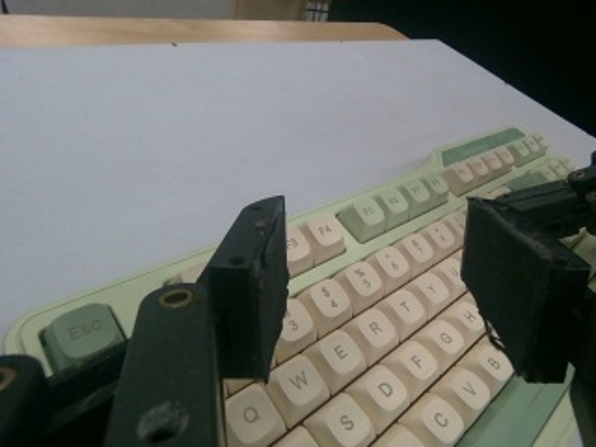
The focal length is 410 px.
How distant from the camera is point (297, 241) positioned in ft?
0.541

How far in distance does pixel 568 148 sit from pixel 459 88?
0.136 metres

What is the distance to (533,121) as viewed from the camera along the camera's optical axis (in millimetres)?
437

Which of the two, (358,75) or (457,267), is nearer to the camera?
(457,267)

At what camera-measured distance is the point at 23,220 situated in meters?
0.191

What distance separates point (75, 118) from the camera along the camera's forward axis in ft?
0.826

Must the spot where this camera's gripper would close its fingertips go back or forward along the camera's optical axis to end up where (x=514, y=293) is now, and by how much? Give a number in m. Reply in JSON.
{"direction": "back", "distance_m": 0.031}

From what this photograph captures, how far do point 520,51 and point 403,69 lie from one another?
22.80 inches

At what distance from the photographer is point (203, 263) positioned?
14.3 centimetres

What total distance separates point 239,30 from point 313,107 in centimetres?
18.1

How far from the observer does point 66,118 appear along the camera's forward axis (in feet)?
0.819

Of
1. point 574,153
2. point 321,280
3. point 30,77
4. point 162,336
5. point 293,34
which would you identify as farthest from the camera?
point 293,34

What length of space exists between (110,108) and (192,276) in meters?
0.181

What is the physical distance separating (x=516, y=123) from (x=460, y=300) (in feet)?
1.063

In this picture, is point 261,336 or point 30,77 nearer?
point 261,336

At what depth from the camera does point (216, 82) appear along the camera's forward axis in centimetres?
32.3

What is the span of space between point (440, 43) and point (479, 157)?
1.293 feet

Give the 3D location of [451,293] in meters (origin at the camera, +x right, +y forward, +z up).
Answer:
(0.069, 0.176, -0.031)

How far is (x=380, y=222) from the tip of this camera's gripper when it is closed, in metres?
0.082

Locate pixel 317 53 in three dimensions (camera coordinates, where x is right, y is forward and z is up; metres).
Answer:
(0.021, 0.421, 0.178)

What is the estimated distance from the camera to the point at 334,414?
12.6 cm

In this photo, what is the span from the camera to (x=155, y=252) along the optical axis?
0.636 ft

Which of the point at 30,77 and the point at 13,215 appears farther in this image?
the point at 30,77

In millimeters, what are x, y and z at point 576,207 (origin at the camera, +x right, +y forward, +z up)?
(135, 183, 8)

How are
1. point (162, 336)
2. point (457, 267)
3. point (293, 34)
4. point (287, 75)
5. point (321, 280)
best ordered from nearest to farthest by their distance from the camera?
1. point (162, 336)
2. point (321, 280)
3. point (457, 267)
4. point (287, 75)
5. point (293, 34)

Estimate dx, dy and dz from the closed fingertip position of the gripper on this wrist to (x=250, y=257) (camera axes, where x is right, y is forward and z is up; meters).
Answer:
(-0.029, -0.031, -0.005)

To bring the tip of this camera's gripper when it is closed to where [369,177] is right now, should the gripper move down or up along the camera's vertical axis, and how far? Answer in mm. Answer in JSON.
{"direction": "up", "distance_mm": 34}
